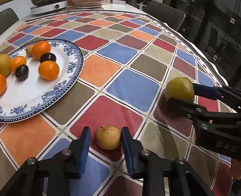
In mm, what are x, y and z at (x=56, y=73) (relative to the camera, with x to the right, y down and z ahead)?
(-94, -37, 157)

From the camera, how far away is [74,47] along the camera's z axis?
0.686 feet

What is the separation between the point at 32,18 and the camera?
424 millimetres

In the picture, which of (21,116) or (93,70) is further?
(93,70)

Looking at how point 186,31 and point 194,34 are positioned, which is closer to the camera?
point 194,34

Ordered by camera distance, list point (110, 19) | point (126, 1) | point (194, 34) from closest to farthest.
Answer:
point (110, 19)
point (194, 34)
point (126, 1)

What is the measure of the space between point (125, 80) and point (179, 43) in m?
0.332

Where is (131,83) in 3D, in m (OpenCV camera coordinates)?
(0.018, -0.022, 0.188)

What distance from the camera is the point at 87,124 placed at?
0.443 ft

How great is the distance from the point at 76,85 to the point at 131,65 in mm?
109

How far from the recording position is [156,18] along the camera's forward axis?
0.624 m

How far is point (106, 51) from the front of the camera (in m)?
0.238

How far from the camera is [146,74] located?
210mm

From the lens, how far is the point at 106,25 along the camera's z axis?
34.3 cm

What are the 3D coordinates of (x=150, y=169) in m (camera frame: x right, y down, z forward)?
(0.020, 0.044, 0.063)

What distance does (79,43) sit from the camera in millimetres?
247

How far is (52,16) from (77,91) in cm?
54.1

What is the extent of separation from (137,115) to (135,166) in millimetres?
88

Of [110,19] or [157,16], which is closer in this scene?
[110,19]

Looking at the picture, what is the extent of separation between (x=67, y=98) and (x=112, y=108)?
0.064m

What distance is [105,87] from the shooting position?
0.174 meters

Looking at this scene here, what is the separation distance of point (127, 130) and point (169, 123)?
73 millimetres

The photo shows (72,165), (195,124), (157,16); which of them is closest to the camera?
(72,165)
